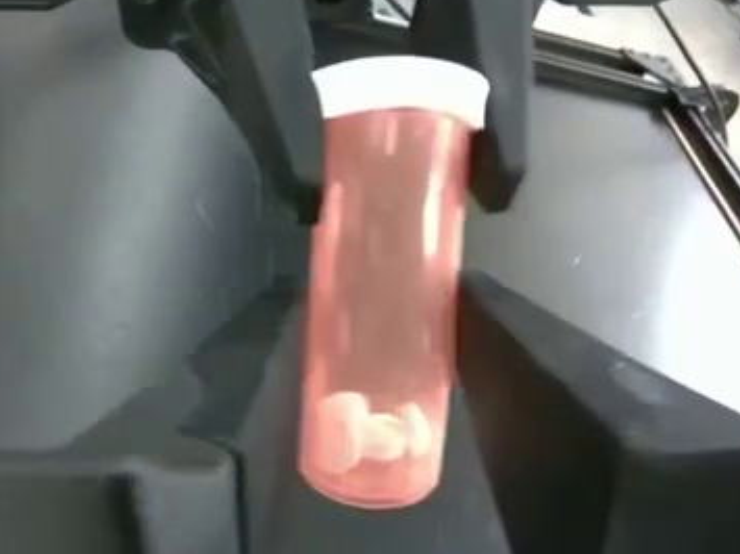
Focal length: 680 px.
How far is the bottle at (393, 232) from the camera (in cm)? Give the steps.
Actual size ≈ 6.7 cm
Edges: (382, 506), (401, 56)
Size in pixels = √((401 - 382)² + (506 - 56)²) = 450 px
Depth = focal length × actual size / size in pixels = 680 × 6.7 / 450 = 10.1 cm
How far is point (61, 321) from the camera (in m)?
0.341
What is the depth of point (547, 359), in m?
0.073
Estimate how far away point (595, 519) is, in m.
0.063
